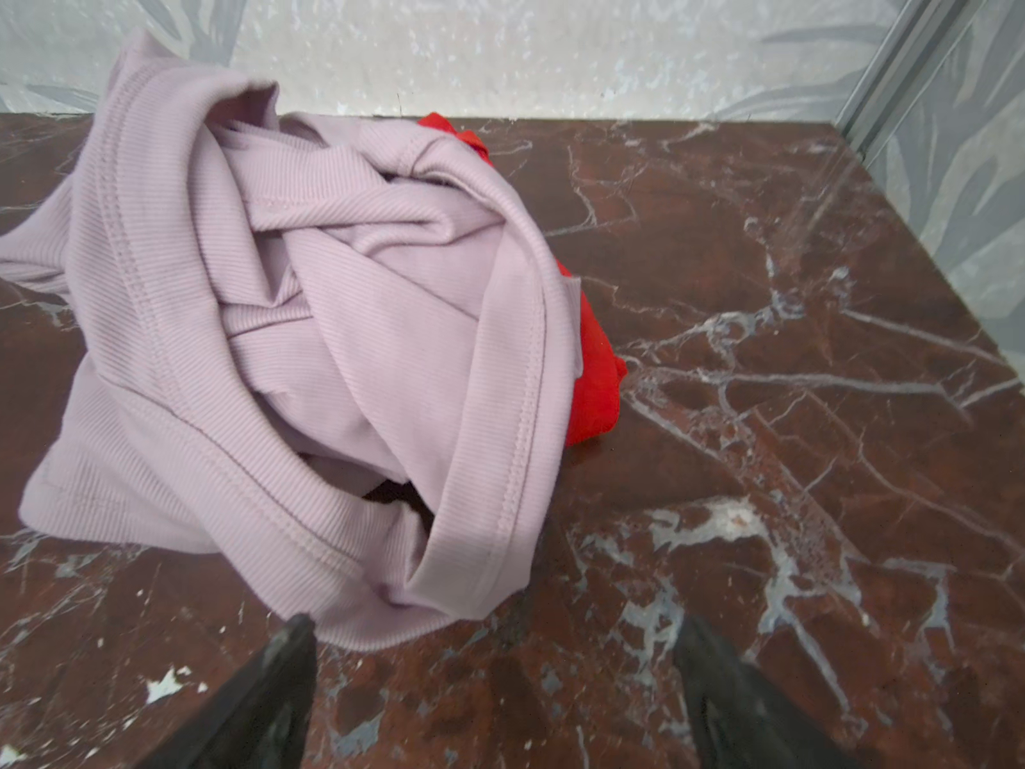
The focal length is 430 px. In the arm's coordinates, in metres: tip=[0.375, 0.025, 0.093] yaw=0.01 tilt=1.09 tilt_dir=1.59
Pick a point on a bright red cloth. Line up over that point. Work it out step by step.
Bright red cloth: at (594, 372)
Going straight down, the gripper lands at: (489, 670)
Offset right in the image ≈ 0.047 m
Offset up in the image ≈ 0.105 m
Image right, in the arm's axes = (cos(yaw), sin(yaw)) = (cos(0.01), sin(0.01)) = (1.000, 0.010)
Image up, in the arm's axes = (-sin(yaw), cos(yaw)) = (-0.010, 1.000)
Move = offset right * image right + offset up * image up = 0.047 * (1.000, 0.010) + 0.105 * (-0.010, 1.000) = (0.046, 0.105) m
Target = tip + move = (0.375, 0.025) + (0.046, 0.105) = (0.421, 0.130) m
Length of the move = sqrt(0.046^2 + 0.105^2) = 0.115 m
Lined up to begin with (within 0.02 m)? 0.115 >= 0.02, so no
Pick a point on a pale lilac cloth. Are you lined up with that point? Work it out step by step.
Pale lilac cloth: at (303, 334)
Going straight down, the gripper lands at: (489, 670)
Offset right in the image ≈ -0.065 m
Offset up in the image ≈ 0.091 m
Image right, in the arm's axes = (cos(yaw), sin(yaw)) = (cos(0.01), sin(0.01)) = (1.000, 0.010)
Image up, in the arm's axes = (-sin(yaw), cos(yaw)) = (-0.010, 1.000)
Move = offset right * image right + offset up * image up = -0.065 * (1.000, 0.010) + 0.091 * (-0.010, 1.000) = (-0.066, 0.090) m
Target = tip + move = (0.375, 0.025) + (-0.066, 0.090) = (0.309, 0.115) m
Length of the move = sqrt((-0.066)^2 + 0.090^2) = 0.112 m
Lined up (within 0.02 m)? 0.112 >= 0.02, so no
